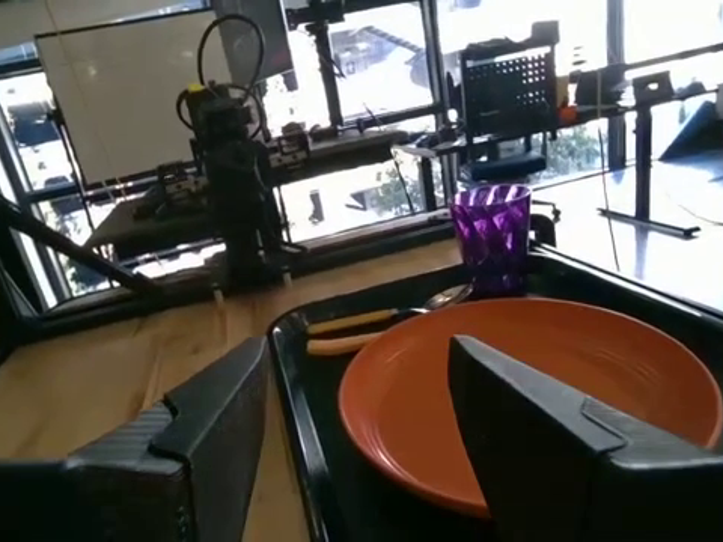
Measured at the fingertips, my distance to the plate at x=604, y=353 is three hundred fifty-six millimetres.
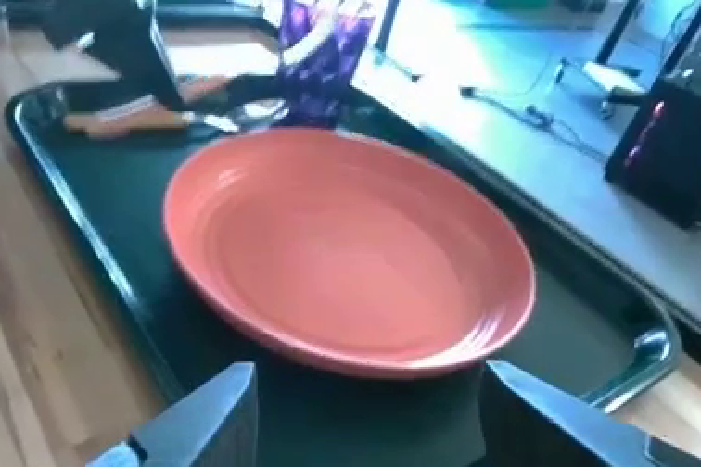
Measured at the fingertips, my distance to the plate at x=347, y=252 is three hundred twenty-four millimetres.
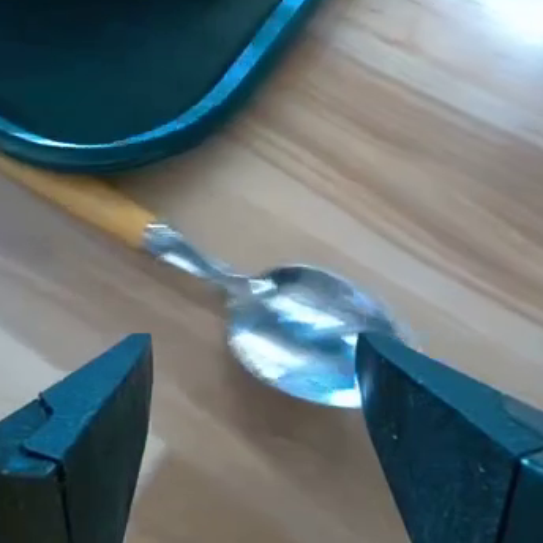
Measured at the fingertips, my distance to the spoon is seventy millimetres.
